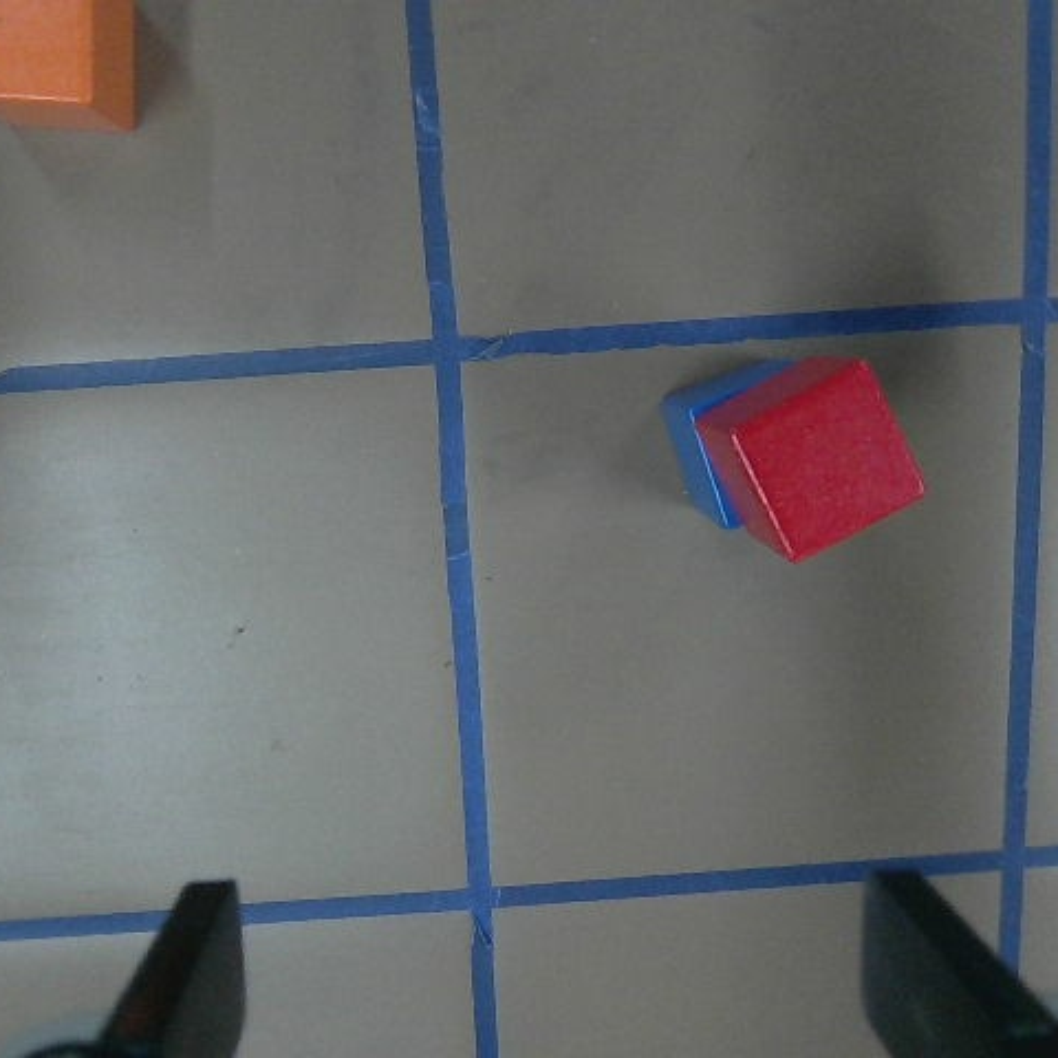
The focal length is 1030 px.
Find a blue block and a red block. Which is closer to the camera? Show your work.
Blue block: pixel (693, 402), depth ~ 37.5 cm
Red block: pixel (814, 463), depth ~ 32.5 cm
Comparison: 32.5 < 37.5
Answer: red block
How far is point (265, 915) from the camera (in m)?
0.455
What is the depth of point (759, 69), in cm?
39.4
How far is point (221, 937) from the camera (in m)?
0.135
